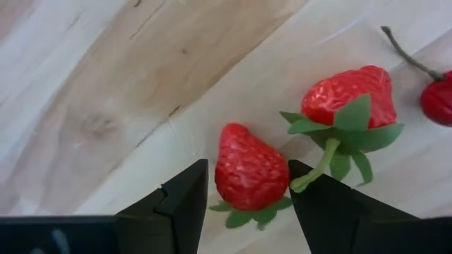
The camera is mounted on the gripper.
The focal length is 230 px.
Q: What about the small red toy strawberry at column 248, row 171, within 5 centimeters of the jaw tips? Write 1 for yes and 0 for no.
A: 1
